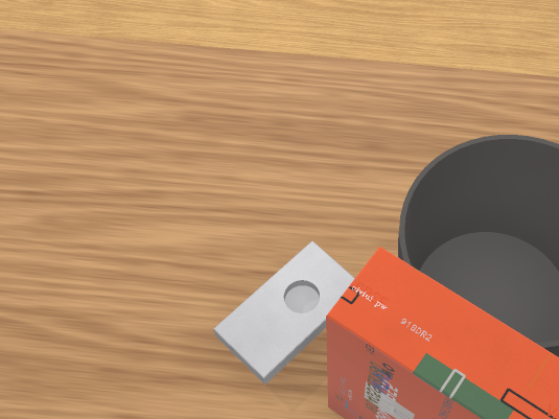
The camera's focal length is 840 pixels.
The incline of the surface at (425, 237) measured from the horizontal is 79°.
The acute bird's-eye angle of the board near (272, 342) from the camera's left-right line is 44°.
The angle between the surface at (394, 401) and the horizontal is 90°.
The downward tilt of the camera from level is 60°.
